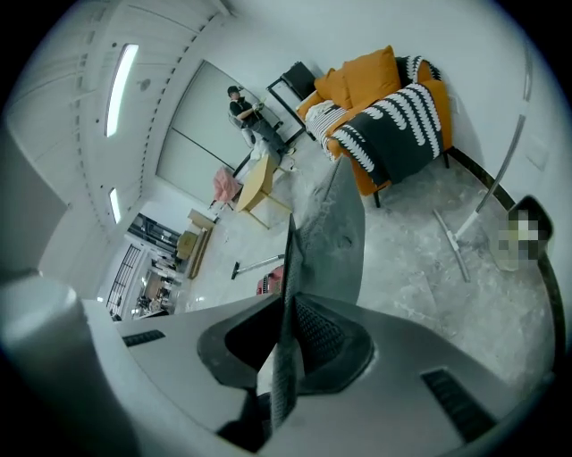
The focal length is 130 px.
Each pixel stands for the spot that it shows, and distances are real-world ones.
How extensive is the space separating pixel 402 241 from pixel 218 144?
12.642ft

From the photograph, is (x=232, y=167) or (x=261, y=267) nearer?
(x=261, y=267)

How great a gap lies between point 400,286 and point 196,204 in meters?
5.203

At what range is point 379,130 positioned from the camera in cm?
39.9

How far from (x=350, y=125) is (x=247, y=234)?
193.4 centimetres

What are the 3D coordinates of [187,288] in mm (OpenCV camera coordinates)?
(-3204, 1934, 3560)

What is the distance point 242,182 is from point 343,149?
3532 millimetres

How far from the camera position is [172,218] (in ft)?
14.462

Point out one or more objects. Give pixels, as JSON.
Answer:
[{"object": "sheet", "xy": [346, 240]}]

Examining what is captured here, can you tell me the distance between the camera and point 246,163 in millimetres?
3246

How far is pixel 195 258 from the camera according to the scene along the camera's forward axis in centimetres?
393.9

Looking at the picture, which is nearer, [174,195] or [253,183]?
[253,183]

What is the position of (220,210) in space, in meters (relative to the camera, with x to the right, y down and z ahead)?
(-2.089, -0.591, 3.976)

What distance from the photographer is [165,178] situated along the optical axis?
327.5cm

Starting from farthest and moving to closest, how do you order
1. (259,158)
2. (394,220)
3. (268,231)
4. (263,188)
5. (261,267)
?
(259,158) > (268,231) > (261,267) > (263,188) > (394,220)

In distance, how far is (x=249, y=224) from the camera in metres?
2.178

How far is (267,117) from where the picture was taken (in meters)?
2.373

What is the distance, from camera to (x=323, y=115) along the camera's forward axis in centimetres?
117.2
